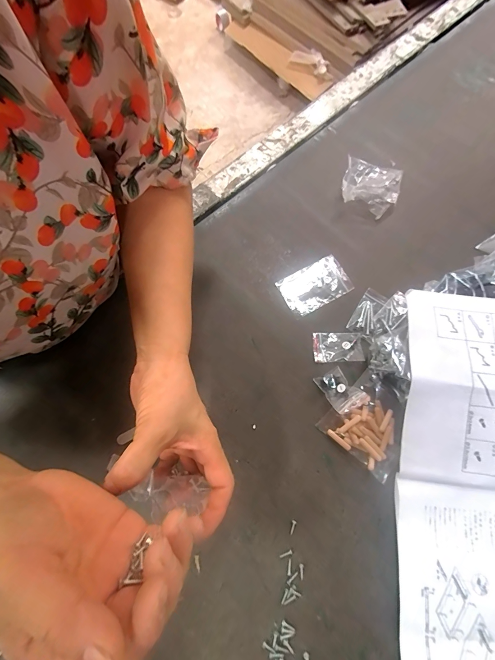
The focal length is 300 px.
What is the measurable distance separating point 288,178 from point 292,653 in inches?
22.80

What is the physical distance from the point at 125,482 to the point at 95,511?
0.022 meters

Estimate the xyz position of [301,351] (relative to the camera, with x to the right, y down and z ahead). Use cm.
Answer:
(6.8, 2.7, 38.6)

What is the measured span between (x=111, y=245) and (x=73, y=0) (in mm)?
143

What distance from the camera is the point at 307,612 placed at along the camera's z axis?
0.299m

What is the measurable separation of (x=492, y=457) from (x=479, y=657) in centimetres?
18.1

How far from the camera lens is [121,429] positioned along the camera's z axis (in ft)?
1.172

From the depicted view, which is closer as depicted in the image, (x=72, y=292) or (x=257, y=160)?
(x=72, y=292)

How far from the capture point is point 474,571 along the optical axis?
30.3cm

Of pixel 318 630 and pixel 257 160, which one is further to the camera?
pixel 257 160

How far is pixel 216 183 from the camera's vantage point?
0.485 metres

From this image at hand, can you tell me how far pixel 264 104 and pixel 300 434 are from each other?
6.661 ft

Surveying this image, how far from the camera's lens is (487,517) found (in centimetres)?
31.4

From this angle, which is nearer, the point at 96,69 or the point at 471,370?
the point at 96,69

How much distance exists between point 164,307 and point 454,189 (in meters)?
0.485

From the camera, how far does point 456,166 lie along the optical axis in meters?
0.486

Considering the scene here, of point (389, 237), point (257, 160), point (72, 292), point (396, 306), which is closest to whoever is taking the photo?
point (72, 292)

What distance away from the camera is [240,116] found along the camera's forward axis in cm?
176.3

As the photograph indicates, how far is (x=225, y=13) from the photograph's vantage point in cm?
194.8

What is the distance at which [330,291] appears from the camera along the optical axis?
410 millimetres

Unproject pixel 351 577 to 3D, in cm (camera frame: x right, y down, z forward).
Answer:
(10.5, 25.0, 30.7)

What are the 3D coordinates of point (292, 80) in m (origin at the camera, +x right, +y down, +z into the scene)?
(0.258, -1.416, 1.732)

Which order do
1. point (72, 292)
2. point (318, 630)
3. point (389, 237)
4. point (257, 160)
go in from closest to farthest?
point (72, 292) < point (318, 630) < point (389, 237) < point (257, 160)
